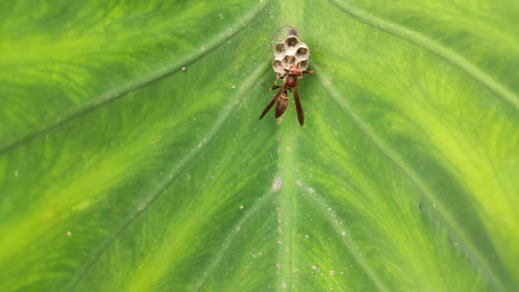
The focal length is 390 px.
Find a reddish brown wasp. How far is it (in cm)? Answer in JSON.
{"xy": [284, 95], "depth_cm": 11.3}
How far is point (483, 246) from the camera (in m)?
0.124
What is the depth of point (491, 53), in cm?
11.7
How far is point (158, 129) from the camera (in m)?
0.115
